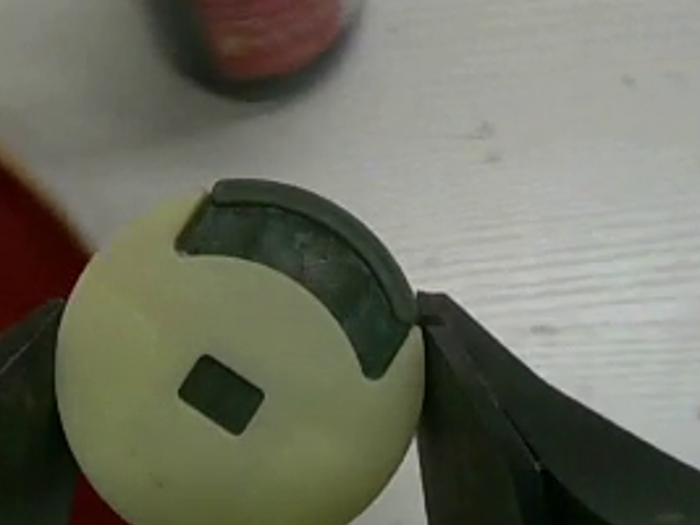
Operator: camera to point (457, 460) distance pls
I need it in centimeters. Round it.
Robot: 11 centimeters
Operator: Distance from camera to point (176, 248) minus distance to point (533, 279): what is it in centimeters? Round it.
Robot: -17 centimeters
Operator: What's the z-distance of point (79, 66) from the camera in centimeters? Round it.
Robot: 31 centimeters
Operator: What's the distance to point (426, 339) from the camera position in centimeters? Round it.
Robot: 13 centimeters
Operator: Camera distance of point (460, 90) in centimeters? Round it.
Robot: 30 centimeters
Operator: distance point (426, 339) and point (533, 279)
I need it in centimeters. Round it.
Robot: 17 centimeters
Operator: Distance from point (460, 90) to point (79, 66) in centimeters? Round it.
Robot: 11 centimeters
